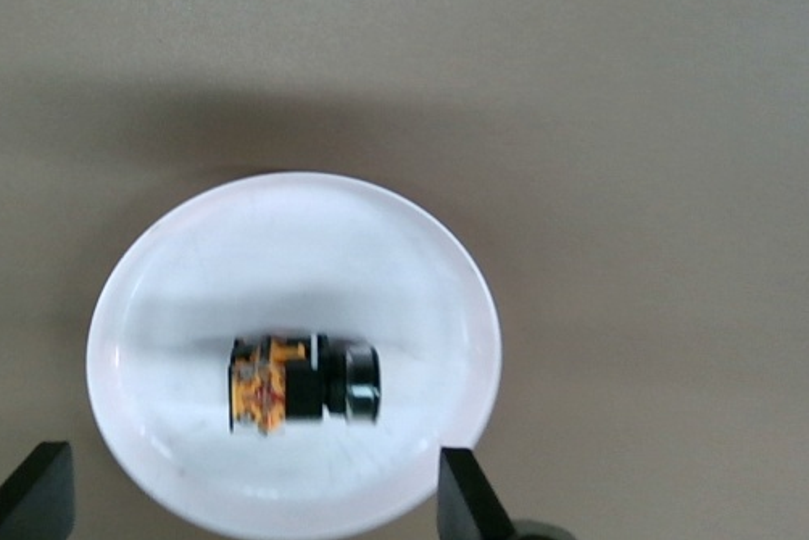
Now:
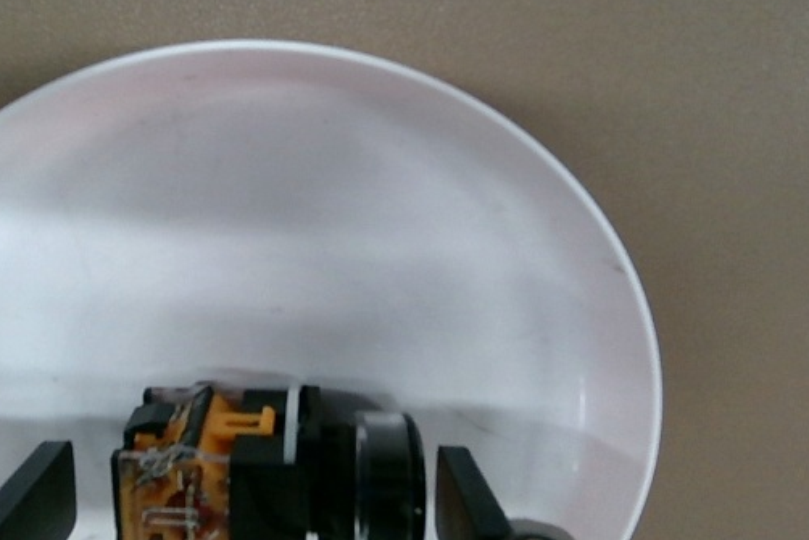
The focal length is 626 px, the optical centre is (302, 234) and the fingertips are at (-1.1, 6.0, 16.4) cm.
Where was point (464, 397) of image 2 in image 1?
[403, 338]
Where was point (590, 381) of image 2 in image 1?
[468, 327]
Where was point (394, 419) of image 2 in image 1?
[365, 350]
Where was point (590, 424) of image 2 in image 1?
[469, 349]
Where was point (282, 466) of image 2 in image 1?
[311, 371]
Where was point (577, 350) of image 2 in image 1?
[461, 312]
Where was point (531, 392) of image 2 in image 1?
[438, 334]
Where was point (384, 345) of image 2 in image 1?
[359, 311]
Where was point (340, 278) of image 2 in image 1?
[337, 278]
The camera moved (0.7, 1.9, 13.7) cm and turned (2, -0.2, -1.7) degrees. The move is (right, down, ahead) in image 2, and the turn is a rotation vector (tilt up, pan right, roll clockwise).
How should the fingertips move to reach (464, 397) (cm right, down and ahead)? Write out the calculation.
In image 1: (403, 338)
Lens distortion: small
Without the rotation = (403, 338) rotated by (-2, 0.2, 1.7) degrees = (402, 364)
Parallax in x = 402 − 464 = -62 px
Pixels from centre = 402 − 302 = 100 px
Depth = (focal length × move right − pixels from centre × move ahead) ÷ parallax = (626 × 0.7 − 100 × 13.7) ÷ (-62) = (438.2 − 1370) ÷ (-62) = -931.8 ÷ (-62) = 15.0 cm
Right of the camera = (x − centre x) × depth ÷ focal length = (464 − 302) × 15.0 ÷ 626 = 3.9 cm
Down from the camera = (y − centre y) × depth ÷ focal length = (397 − 234) × 15.0 ÷ 626 = 3.9 cm
Offset = (right, down, depth) − fingertips = (3.9, 3.9, 15.0) − (-1.1, 6.0, 16.4) = (5.0, -2.1, -1.4) cm
Would closing now pinch that exact spot? no
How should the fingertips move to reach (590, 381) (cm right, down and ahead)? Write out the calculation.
In image 1: (468, 327)
Lens distortion: small
Without the rotation = (468, 327) rotated by (-2, 0.2, 1.7) degrees = (468, 355)
Parallax in x = 468 − 590 = -122 px
Pixels from centre = 468 − 302 = 166 px
Depth = (focal length × move right − pixels from centre × move ahead) ÷ parallax = (626 × 0.7 − 166 × 13.7) ÷ (-122) = (438.2 − 2274.2) ÷ (-122) = -1836 ÷ (-122) = 15.0 cm
Right of the camera = (x − centre x) × depth ÷ focal length = (590 − 302) × 15.0 ÷ 626 = 6.9 cm
Down from the camera = (y − centre y) × depth ÷ focal length = (381 − 234) × 15.0 ÷ 626 = 3.5 cm
Offset = (right, down, depth) − fingertips = (6.9, 3.5, 15.0) − (-1.1, 6.0, 16.4) = (8.0, -2.5, -1.4) cm
Would closing now pinch that exact spot? no
